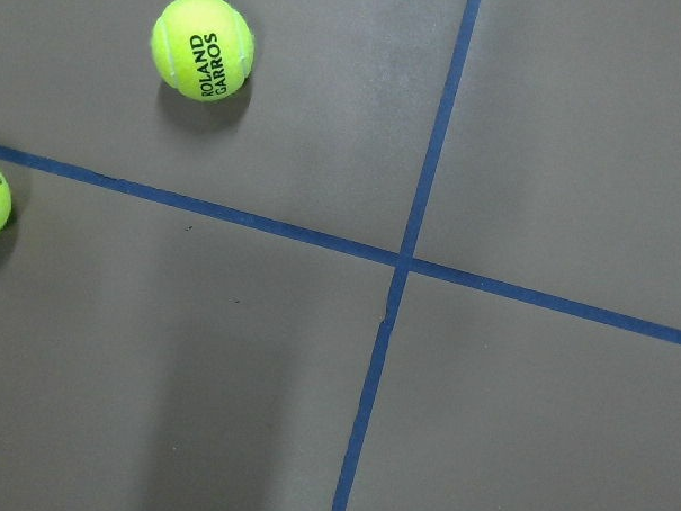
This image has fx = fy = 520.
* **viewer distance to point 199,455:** 37.0 cm
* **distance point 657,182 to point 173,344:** 37.4 cm
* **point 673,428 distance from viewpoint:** 37.2 cm
